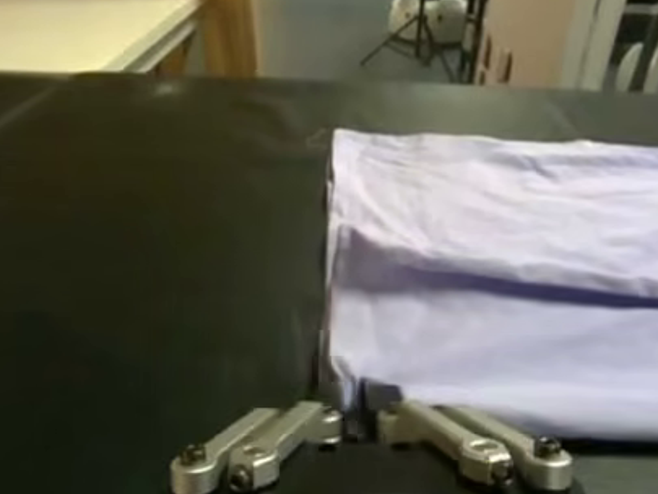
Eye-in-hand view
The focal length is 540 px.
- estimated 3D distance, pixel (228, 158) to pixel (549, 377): 0.293m
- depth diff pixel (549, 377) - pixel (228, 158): -0.179m
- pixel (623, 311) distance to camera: 0.289m
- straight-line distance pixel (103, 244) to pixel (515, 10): 1.498m
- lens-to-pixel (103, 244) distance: 0.342m
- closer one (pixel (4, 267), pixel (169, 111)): pixel (4, 267)
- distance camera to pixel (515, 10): 1.510m
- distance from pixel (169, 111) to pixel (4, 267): 0.243m
